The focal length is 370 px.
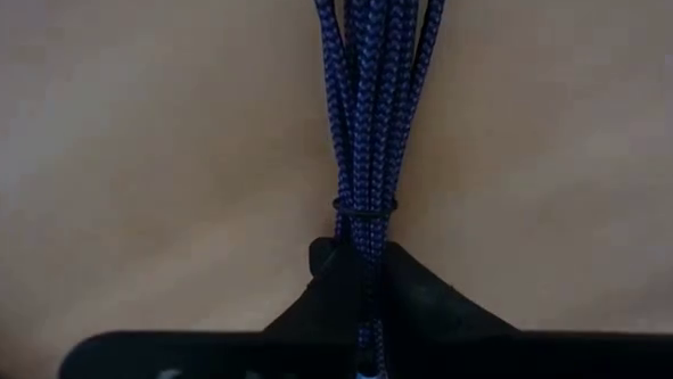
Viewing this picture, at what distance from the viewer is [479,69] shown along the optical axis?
0.309 feet

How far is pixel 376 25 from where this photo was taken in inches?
3.20

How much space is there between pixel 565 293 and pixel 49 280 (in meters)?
0.165

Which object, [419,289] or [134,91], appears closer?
[419,289]

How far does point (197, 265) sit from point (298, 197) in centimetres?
4.0

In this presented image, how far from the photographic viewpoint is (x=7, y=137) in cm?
10.7

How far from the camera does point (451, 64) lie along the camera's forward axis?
9.4 cm

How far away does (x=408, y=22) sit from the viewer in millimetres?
82

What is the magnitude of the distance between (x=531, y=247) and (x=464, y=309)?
0.053m

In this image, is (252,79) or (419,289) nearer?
(419,289)

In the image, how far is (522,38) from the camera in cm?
9.2

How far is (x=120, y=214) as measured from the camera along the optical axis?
112mm

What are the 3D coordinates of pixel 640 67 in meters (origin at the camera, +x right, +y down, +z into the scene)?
(0.077, -0.031, 0.092)

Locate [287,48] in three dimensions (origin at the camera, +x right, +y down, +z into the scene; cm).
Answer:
(-1.3, -3.6, 9.6)

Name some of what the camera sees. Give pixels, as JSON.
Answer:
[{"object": "purple USB-C cable", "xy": [364, 126]}]

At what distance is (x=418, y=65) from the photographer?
87 mm

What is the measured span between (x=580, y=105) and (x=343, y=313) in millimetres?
82
